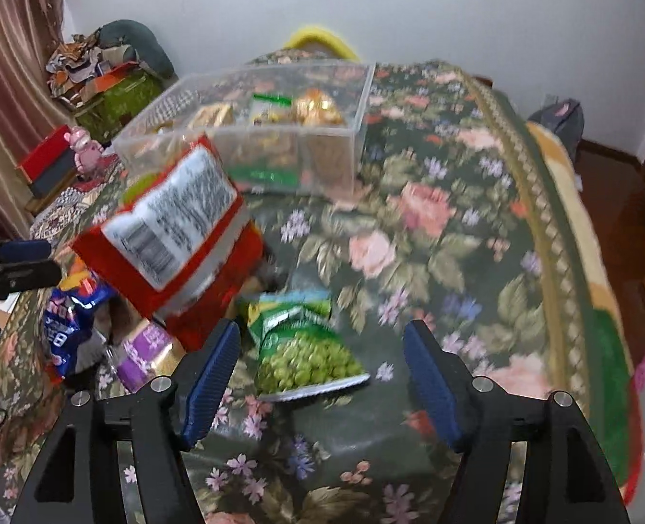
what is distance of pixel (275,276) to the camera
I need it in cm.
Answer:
20.3 centimetres.
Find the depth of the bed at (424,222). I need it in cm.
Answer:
22.1 centimetres.
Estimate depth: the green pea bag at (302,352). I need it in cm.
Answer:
14.6 centimetres.
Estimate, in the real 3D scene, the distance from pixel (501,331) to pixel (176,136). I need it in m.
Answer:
0.294 metres.
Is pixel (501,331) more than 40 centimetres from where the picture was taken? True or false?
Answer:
False.
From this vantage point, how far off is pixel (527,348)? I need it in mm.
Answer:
147 millimetres.
